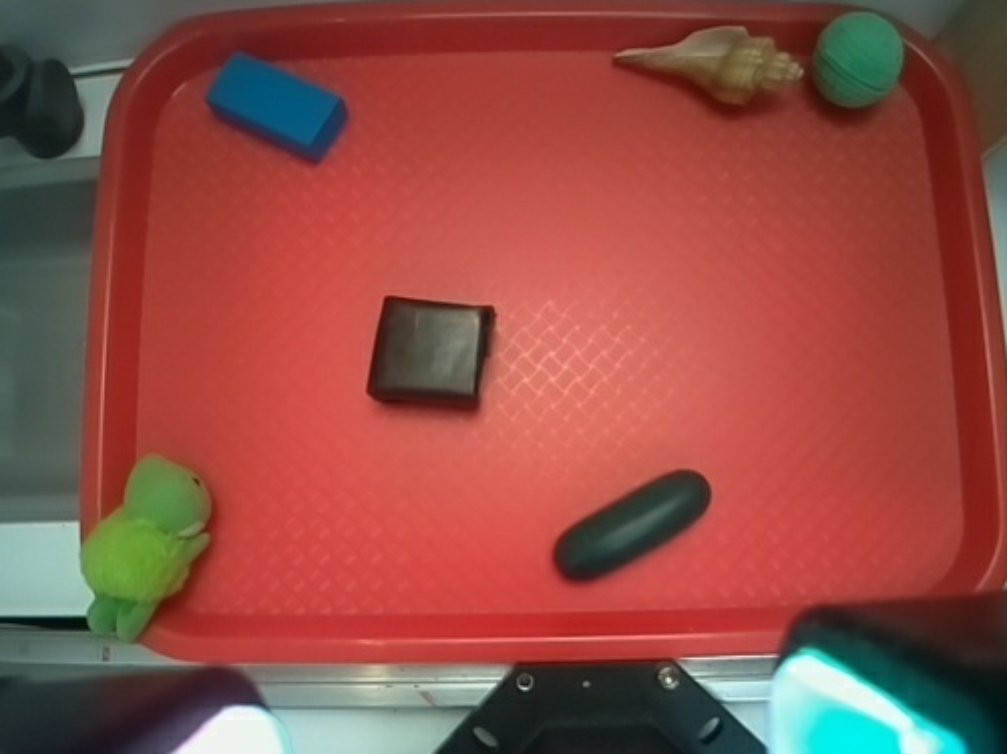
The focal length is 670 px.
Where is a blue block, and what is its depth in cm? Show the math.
Pixel: (276, 103)
Edges: (261, 138), (292, 75)
Apparent size = √((292 − 261)² + (138 − 75)²) = 70 px
Actual size ≈ 3.3 cm
Distance from the camera = focal length × actual size / apparent size = 670 × 3.3 / 70 = 31.6 cm
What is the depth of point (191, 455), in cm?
29.3
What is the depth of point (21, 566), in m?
0.289
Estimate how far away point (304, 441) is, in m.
0.293
